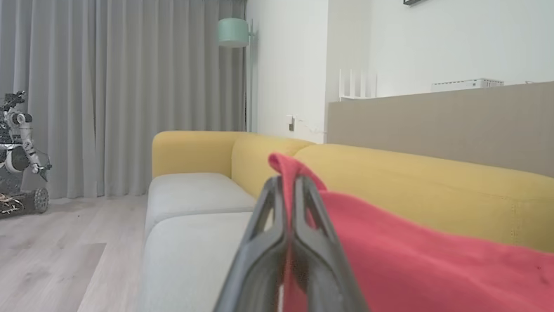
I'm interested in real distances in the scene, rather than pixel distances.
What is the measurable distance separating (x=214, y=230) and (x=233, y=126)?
101.48 inches

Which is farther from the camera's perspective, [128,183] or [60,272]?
[128,183]

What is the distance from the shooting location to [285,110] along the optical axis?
254.8 cm

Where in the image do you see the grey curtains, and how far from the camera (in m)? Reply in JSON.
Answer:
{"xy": [119, 86], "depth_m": 3.380}

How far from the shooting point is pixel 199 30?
358.0cm

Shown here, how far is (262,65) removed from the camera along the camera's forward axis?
122.41 inches

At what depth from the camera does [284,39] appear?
2585 mm

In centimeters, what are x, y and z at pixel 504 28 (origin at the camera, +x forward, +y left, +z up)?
(117.1, -80.6, 45.3)

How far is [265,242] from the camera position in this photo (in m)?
0.079

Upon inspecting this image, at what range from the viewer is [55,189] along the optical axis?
3274mm

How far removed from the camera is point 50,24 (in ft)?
10.355

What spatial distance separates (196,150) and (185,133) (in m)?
0.173

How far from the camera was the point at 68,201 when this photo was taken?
3196 mm

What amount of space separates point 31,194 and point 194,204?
6.160ft

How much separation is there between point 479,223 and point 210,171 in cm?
234.5

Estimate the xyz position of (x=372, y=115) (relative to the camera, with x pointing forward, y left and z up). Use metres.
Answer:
(1.490, -0.419, 0.177)

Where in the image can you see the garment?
(468, 296)

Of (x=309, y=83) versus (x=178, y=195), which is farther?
(x=309, y=83)

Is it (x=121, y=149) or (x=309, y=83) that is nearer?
(x=309, y=83)
